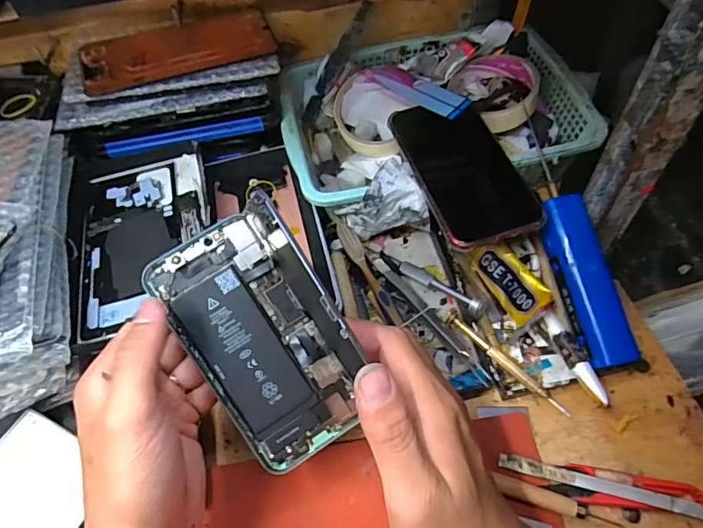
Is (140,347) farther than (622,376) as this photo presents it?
No

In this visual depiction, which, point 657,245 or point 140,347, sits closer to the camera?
point 140,347

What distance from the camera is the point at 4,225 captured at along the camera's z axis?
0.996ft

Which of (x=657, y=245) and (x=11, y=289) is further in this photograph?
(x=657, y=245)

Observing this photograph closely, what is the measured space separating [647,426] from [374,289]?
0.223m

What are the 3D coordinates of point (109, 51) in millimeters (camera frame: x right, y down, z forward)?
(-202, -177, 404)

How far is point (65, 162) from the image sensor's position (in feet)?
1.305

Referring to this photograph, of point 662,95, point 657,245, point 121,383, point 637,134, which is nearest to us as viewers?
point 121,383

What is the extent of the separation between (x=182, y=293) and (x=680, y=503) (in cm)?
33.7

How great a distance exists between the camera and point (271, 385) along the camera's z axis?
11.65 inches

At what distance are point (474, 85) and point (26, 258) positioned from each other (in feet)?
1.398

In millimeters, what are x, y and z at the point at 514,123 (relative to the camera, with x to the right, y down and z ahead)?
(151, -131, 449)

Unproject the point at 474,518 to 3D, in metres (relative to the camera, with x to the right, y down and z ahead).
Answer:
(0.058, 0.119, 0.225)

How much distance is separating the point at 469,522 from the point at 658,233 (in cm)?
55.6

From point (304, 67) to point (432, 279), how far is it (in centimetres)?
25.5

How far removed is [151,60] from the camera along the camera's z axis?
0.400 metres

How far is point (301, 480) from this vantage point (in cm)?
34.2

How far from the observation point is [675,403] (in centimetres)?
35.1

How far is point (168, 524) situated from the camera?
0.238 meters

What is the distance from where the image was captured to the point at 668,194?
64.6 cm

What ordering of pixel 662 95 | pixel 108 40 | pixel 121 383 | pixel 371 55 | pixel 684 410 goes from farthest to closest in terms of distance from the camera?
pixel 371 55, pixel 108 40, pixel 684 410, pixel 662 95, pixel 121 383

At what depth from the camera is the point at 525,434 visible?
1.143 ft

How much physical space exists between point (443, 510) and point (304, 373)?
0.118 metres
